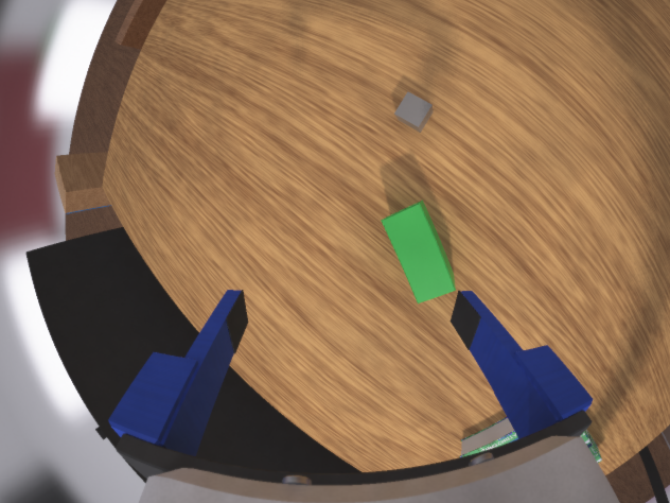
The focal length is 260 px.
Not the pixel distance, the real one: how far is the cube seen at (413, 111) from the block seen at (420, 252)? around 4.4 in
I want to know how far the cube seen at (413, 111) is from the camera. around 7.3 in
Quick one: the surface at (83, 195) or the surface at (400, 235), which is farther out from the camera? the surface at (83, 195)
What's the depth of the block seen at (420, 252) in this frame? around 7.6 in
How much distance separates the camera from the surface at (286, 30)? around 8.9 in
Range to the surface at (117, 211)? around 17.8 in
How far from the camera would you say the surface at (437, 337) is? around 9.7 in
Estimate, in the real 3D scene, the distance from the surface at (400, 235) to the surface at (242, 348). around 11.7 in
